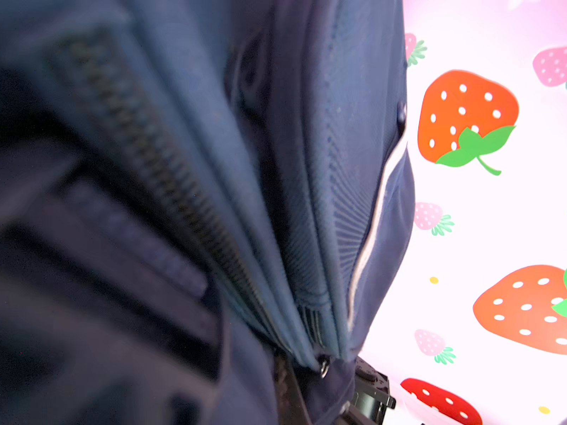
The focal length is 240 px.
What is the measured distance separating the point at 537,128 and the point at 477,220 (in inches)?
7.12

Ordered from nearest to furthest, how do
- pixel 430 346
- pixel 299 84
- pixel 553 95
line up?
1. pixel 299 84
2. pixel 553 95
3. pixel 430 346

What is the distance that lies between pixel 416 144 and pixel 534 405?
56.4cm

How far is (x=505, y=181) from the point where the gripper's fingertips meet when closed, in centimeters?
61.9

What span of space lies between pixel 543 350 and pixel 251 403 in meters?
0.709

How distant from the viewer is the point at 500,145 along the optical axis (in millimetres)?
504

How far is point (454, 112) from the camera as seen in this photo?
537 mm

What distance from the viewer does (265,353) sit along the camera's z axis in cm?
8.2

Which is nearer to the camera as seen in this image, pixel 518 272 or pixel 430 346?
pixel 518 272

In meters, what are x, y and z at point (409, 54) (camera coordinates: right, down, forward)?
(0.282, -0.333, 0.569)

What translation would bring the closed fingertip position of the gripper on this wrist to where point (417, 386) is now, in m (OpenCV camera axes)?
(0.347, 0.363, 0.518)

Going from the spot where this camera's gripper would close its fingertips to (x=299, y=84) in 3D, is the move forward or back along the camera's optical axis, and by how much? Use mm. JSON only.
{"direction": "back", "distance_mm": 37}

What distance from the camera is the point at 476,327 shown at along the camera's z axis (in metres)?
0.542

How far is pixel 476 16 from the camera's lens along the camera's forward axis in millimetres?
513

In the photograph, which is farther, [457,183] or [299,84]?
[457,183]

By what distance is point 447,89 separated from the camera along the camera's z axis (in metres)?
0.540

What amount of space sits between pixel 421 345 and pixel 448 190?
35.9 centimetres

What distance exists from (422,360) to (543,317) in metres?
0.249

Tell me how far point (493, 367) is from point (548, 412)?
0.105 meters

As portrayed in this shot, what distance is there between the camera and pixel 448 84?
539 mm

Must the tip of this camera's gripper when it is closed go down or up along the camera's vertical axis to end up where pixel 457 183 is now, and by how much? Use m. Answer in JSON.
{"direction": "up", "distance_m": 0.112}

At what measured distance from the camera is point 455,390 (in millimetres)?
571

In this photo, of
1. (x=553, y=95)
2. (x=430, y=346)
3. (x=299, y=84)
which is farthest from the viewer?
(x=430, y=346)

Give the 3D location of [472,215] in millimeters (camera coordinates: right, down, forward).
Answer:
(402, 7, 532)

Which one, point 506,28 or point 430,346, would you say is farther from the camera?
point 430,346

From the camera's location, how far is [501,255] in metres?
0.513

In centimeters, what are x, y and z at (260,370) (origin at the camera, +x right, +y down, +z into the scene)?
(-0.8, 4.9, 7.6)
